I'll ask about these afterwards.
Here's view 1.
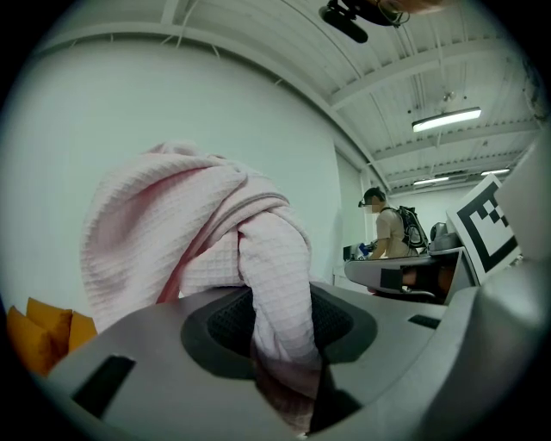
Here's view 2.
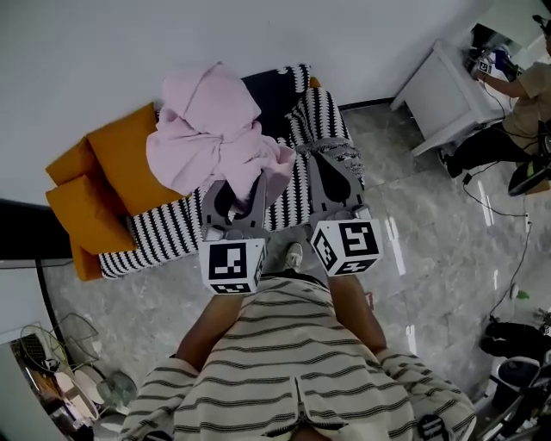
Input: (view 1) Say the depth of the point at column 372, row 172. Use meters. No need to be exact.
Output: 2.7 metres.
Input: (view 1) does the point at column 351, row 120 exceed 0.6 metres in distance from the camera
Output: Yes.
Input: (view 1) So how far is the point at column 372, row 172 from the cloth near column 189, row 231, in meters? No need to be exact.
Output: 3.7 metres.
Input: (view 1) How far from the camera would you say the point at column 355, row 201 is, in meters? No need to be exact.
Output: 2.2 metres.
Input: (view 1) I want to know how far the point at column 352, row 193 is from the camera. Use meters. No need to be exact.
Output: 2.1 metres.
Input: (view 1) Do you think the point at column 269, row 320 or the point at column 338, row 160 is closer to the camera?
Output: The point at column 269, row 320.
